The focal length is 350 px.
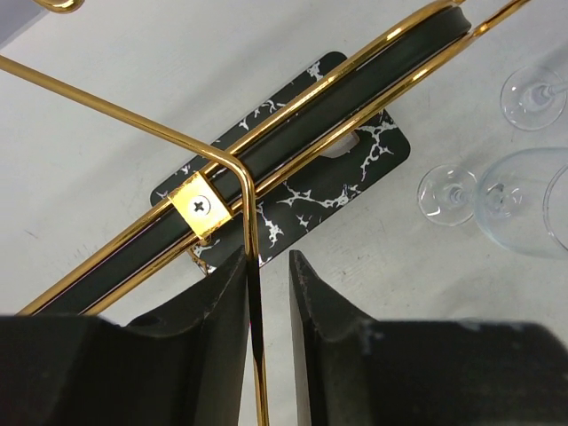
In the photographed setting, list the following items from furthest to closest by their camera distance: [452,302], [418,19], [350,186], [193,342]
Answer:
[452,302] > [350,186] > [418,19] > [193,342]

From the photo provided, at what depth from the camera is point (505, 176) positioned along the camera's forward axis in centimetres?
38.3

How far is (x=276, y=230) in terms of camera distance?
37.9 cm

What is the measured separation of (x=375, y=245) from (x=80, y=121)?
0.364 meters

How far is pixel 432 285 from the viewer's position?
39.7 centimetres

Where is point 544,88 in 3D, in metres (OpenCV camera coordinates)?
(0.284, -0.139, 0.373)

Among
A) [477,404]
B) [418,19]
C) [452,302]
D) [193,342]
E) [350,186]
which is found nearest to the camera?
[477,404]

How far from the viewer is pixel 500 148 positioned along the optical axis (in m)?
0.381

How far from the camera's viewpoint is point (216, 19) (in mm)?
378

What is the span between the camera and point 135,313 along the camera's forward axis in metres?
0.411

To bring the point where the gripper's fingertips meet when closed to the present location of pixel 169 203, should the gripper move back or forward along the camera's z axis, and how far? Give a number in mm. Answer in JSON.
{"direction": "back", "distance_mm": 23}

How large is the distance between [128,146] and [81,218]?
101 mm

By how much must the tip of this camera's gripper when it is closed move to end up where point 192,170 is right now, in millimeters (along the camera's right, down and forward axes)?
(-92, -67, 227)

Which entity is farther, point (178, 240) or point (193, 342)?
point (178, 240)

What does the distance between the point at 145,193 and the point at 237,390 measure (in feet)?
1.061

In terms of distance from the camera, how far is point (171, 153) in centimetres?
39.1

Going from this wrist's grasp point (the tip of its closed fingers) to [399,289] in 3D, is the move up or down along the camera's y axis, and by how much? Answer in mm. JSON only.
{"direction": "down", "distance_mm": 66}

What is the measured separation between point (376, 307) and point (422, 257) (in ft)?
0.251

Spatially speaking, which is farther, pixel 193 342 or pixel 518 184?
pixel 518 184

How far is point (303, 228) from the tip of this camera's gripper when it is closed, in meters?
0.231

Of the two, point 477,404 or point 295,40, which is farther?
point 295,40

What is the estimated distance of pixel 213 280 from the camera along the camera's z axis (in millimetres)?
104

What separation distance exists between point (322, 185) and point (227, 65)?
16.9 cm

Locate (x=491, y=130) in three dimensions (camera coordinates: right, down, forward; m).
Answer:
(0.229, -0.095, 0.379)

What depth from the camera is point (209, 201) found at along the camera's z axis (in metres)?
0.122

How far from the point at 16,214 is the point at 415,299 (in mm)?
476

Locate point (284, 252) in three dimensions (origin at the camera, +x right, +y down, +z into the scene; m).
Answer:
(0.003, 0.040, 0.398)
